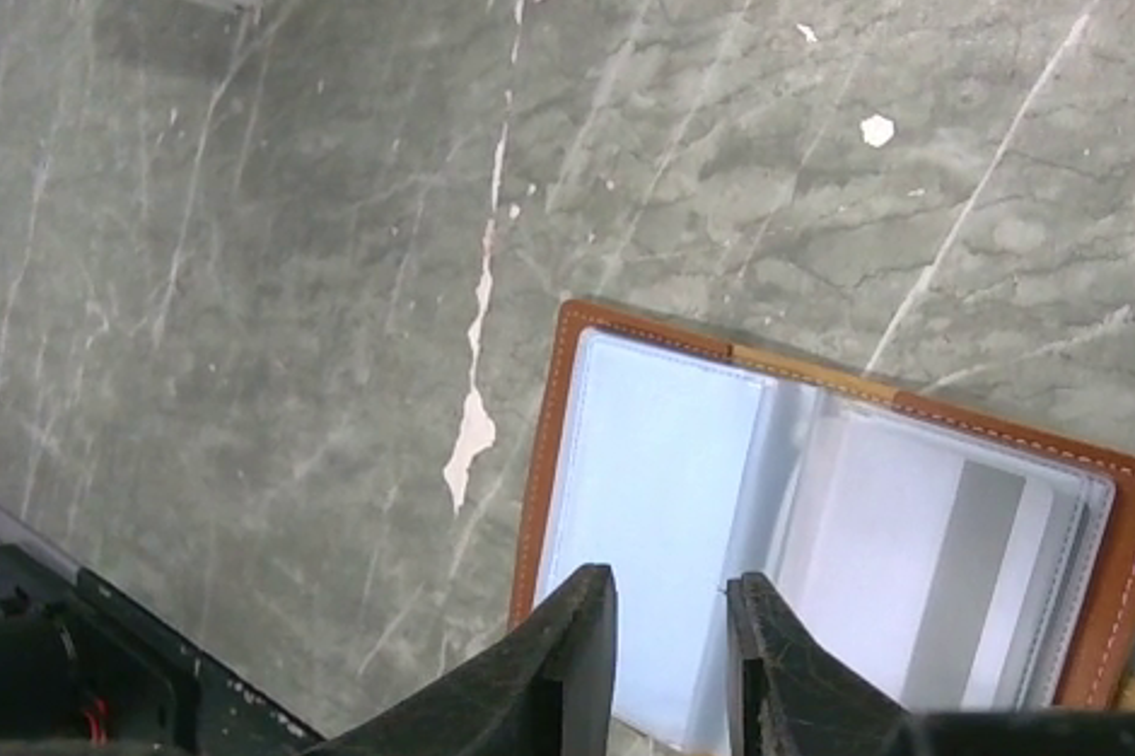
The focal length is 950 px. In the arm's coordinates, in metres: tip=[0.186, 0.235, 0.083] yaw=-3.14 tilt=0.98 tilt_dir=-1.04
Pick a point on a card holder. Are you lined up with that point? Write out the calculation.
Card holder: at (667, 433)
Spot straight below the gripper: (872, 534)
Error right in the image ~ -0.053 m
Error up in the image ~ 0.020 m
Image right, in the arm's axes = (cos(yaw), sin(yaw)) = (cos(-3.14), sin(-3.14)) = (-1.000, -0.002)
Image up, in the arm's axes = (-sin(yaw), cos(yaw)) = (0.002, -1.000)
Move = error right * image right + error up * image up = -0.053 * (-1.000, -0.002) + 0.020 * (0.002, -1.000) = (0.053, -0.020) m
Goal = tip + move = (0.186, 0.235) + (0.053, -0.020) = (0.239, 0.215) m
Length of the move = sqrt(0.053**2 + (-0.020)**2) = 0.057 m
Lined up (within 0.02 m)? 0.057 >= 0.02, so no
